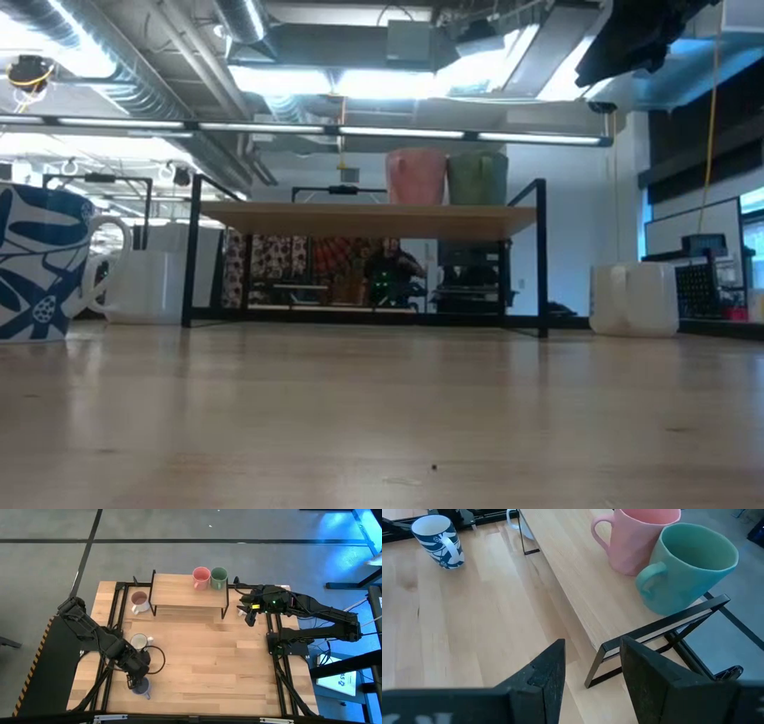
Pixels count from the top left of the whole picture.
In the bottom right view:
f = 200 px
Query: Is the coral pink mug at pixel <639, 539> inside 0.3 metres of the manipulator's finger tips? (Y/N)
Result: Y
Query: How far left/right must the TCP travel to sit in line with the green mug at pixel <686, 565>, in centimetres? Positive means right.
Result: 10.9
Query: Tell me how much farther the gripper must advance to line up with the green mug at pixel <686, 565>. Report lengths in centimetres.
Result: 11.3
